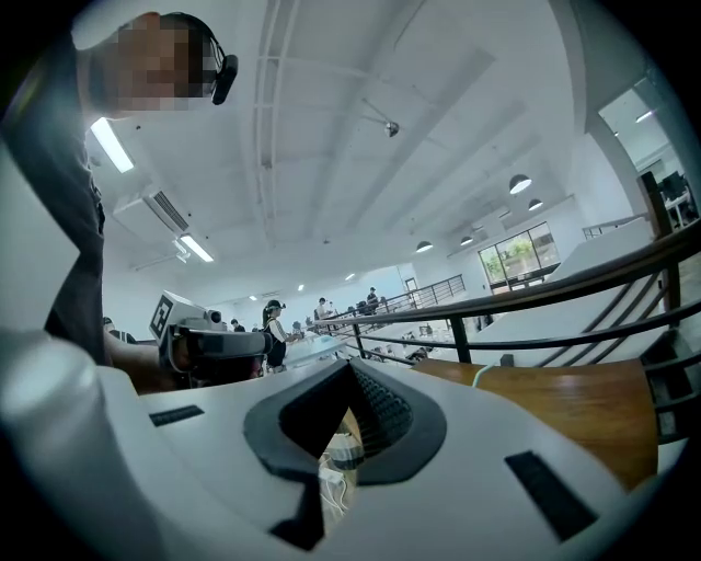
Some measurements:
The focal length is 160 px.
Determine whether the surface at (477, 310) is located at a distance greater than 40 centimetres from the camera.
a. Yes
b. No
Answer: a.
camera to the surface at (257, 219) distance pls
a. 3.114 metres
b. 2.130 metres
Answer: a.
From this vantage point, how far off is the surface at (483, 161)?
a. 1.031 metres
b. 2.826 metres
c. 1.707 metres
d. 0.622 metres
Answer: b.
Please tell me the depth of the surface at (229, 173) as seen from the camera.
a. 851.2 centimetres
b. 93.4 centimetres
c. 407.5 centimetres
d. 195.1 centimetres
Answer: d.
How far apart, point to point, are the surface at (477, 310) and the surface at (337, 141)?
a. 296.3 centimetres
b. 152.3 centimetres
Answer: a.
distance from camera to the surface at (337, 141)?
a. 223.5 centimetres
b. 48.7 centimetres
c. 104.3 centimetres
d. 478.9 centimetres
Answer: a.
